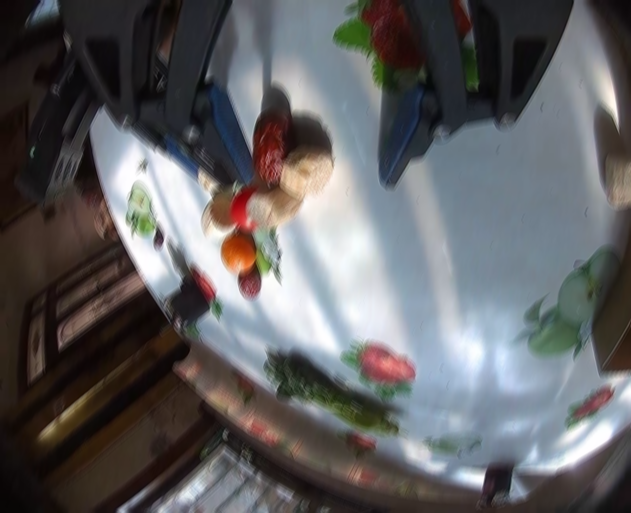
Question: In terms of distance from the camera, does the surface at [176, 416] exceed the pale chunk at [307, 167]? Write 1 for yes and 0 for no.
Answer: 1

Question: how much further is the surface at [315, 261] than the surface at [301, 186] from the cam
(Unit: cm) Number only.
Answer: 5.4

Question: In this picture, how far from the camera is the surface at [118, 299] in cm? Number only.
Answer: 194.2

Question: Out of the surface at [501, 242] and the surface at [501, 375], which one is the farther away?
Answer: surface at [501, 375]

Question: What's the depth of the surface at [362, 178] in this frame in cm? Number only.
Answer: 13.3

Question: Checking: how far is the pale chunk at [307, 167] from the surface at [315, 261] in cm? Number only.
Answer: 7.8

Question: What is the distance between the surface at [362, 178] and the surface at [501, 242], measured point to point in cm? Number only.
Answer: 8.8

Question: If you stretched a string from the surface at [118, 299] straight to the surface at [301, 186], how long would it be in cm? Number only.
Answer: 287.5

